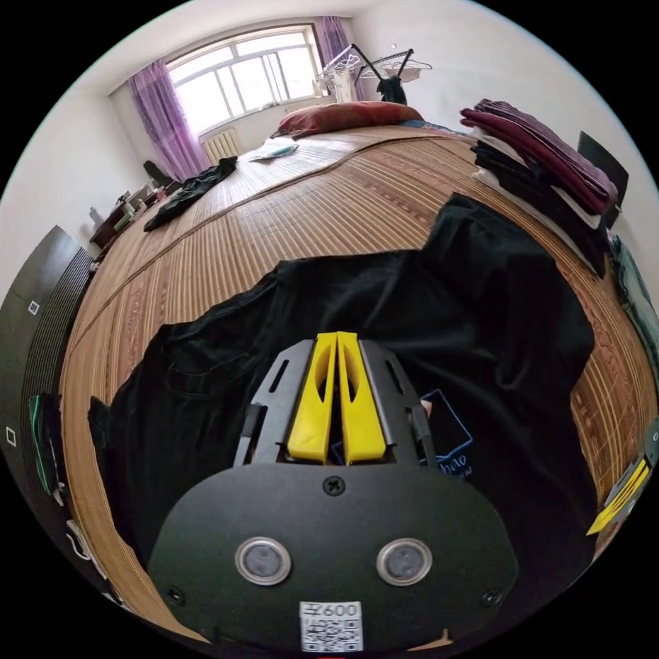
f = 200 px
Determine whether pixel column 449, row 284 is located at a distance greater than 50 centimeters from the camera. No
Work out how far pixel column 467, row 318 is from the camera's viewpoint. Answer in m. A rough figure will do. 0.18 meters.
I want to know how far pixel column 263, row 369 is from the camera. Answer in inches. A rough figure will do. The camera is 8 inches from pixel column 263, row 369.
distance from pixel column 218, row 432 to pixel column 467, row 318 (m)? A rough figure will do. They're about 0.29 meters apart.
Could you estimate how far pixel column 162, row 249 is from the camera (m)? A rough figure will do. Close to 0.39 meters.
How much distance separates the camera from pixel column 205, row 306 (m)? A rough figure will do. I'd estimate 0.26 meters.
